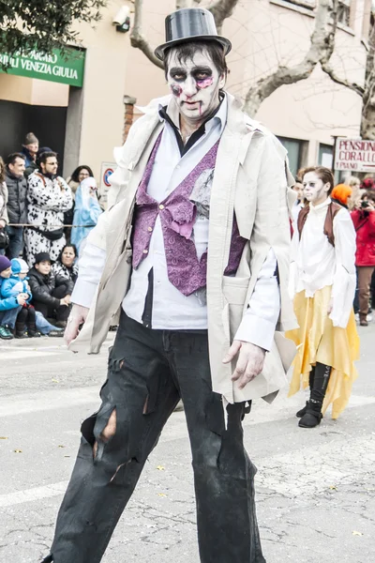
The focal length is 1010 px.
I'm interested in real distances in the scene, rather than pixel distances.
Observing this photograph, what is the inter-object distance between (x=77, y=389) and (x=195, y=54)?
16.6ft

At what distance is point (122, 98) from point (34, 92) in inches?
60.6

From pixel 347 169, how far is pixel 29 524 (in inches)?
654

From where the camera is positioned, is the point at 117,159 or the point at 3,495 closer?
the point at 117,159

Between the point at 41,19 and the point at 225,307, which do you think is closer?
the point at 225,307

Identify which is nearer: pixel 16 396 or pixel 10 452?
pixel 10 452

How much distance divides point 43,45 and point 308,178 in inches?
212

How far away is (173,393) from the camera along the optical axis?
12.2 feet

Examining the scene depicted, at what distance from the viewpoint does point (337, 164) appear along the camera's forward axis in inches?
803

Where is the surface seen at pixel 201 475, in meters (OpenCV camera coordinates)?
(0.05, 0.67, 3.52)

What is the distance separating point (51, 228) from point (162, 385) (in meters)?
8.77

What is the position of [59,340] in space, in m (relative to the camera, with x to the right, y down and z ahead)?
(-1.44, 0.66, 11.37)

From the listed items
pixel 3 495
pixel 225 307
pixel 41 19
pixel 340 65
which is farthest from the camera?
pixel 340 65

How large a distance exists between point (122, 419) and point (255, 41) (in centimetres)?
1959

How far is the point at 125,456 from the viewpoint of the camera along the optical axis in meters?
3.55

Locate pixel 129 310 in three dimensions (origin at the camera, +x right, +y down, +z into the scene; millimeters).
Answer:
(-208, 103, 3633)

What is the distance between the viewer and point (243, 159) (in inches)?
135

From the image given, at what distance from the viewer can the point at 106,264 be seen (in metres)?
3.59

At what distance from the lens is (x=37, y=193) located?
11977 millimetres

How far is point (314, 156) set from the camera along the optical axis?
83.0ft

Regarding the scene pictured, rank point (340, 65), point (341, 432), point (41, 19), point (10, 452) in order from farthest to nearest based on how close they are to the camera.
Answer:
point (340, 65) → point (41, 19) → point (341, 432) → point (10, 452)

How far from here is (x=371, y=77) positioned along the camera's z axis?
23.6m

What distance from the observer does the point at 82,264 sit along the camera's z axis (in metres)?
3.66
